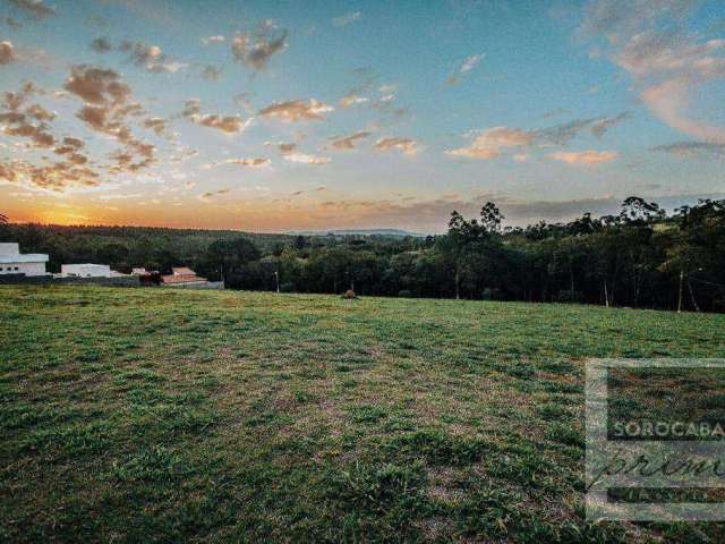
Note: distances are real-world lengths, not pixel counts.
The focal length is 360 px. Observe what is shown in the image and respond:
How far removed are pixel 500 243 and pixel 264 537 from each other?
45.6 meters

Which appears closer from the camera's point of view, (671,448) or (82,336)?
(671,448)

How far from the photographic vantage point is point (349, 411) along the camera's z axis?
17.6ft

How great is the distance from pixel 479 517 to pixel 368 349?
21.3ft

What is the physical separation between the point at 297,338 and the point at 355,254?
43.8 m

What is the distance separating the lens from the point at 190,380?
263 inches

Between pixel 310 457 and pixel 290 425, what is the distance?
859mm

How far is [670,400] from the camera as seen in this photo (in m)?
5.97

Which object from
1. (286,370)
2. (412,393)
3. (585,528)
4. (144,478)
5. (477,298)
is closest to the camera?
(585,528)

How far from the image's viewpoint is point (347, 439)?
452 cm

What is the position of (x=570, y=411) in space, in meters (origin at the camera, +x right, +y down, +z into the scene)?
(3.19, 2.14, 5.48)

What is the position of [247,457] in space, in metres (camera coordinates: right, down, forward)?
(-1.31, 2.10, 4.06)

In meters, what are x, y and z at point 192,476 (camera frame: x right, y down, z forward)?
(-1.78, 2.13, 3.73)

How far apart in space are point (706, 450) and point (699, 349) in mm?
8564

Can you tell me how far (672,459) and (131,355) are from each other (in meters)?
9.84

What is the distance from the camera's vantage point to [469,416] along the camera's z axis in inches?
207

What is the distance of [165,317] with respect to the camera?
13078 millimetres

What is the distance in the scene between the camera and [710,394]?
6203 mm

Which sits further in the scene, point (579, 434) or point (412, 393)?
point (412, 393)

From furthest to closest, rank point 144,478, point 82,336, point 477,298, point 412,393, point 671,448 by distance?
point 477,298 → point 82,336 → point 412,393 → point 671,448 → point 144,478

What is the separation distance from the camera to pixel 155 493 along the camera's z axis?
346cm

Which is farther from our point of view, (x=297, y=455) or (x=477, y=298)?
(x=477, y=298)

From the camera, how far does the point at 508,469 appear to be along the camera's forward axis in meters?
3.85
